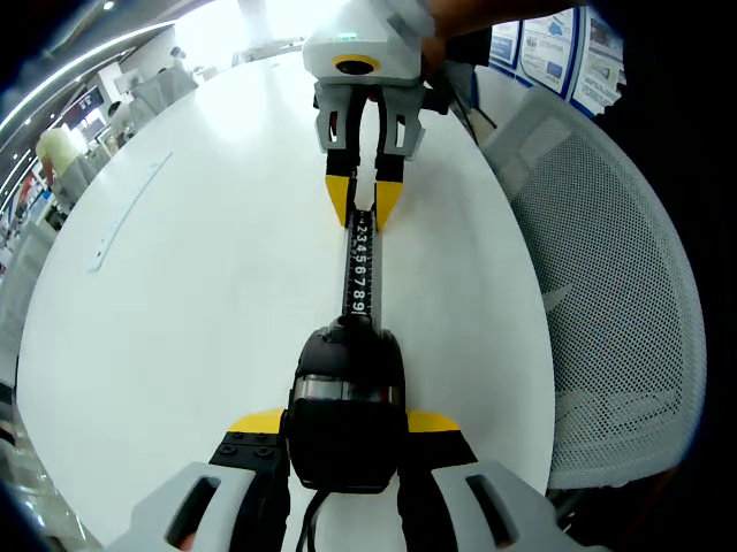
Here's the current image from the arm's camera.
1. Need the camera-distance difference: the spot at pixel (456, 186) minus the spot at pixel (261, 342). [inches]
2.8in
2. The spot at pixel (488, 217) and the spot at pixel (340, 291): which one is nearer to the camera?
The spot at pixel (340, 291)
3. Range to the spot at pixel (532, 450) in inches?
4.9in
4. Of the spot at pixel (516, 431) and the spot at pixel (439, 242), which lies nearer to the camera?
The spot at pixel (516, 431)
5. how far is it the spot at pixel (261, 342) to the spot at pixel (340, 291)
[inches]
2.9in
